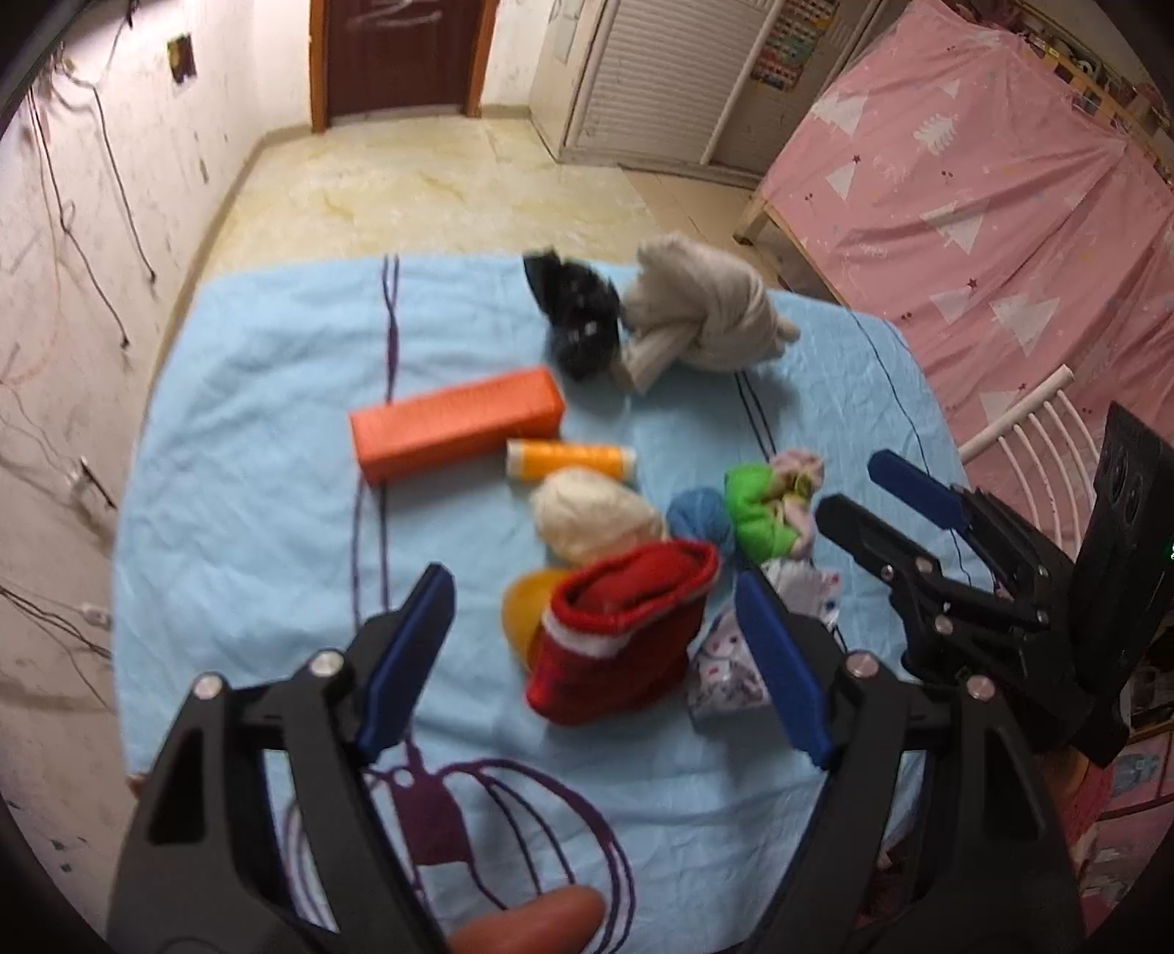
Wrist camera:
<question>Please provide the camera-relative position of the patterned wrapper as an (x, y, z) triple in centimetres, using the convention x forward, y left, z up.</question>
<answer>(14.2, -4.5, -7.0)</answer>
